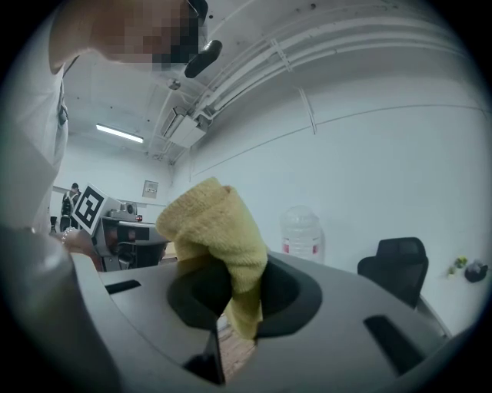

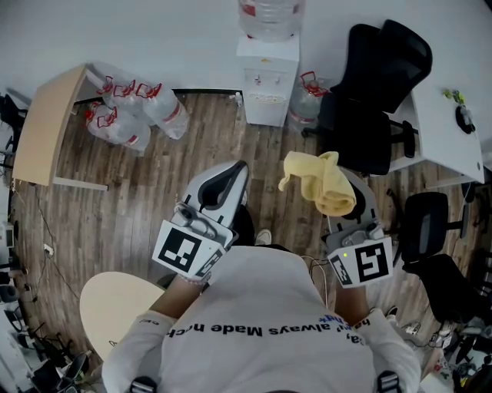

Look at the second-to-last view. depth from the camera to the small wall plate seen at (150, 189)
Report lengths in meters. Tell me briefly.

Somewhere near 2.88 meters.

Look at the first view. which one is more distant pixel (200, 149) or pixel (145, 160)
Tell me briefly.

Pixel (145, 160), by depth.

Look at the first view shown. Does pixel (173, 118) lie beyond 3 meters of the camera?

No.

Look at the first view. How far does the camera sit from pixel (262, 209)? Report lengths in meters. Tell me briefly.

The depth is 1.17 meters.

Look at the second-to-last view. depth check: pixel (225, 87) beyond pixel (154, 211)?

No.

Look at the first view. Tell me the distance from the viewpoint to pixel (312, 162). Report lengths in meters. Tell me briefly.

Around 0.91 meters.

